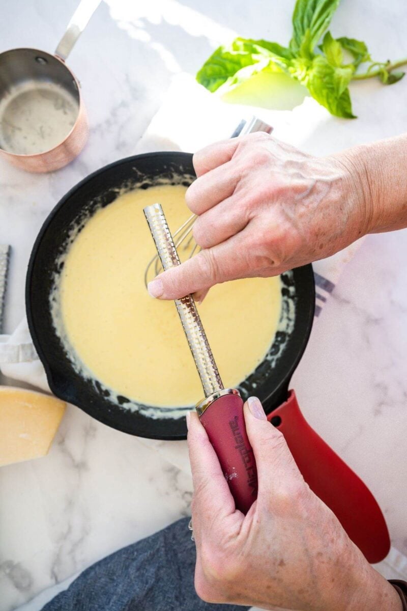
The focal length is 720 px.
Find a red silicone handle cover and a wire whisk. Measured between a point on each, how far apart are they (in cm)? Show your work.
Red silicone handle cover: pixel (333, 482), depth ~ 61.2 cm
Wire whisk: pixel (192, 219), depth ~ 59.2 cm
Difference across the image ~ 25.2 cm
Depth difference = 61.2 - 59.2 = 2.0 cm
Straight-line distance = sqrt(difference across the image**2 + depth difference**2) = sqrt(25.2**2 + 2.0**2) = 25.3 cm
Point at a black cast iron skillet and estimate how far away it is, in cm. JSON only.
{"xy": [257, 384], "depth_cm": 62.1}
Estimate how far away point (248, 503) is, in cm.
51.6
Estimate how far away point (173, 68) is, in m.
0.682
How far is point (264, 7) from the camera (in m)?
0.684
